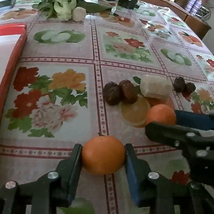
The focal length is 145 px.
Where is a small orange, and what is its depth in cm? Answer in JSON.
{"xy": [103, 154], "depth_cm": 9.8}
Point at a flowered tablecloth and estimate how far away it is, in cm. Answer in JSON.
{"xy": [62, 47], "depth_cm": 19.3}
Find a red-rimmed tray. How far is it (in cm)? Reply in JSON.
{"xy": [0, 86], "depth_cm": 10.5}
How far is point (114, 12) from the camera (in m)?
0.319
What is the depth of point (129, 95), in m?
0.154
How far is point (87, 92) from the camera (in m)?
0.163
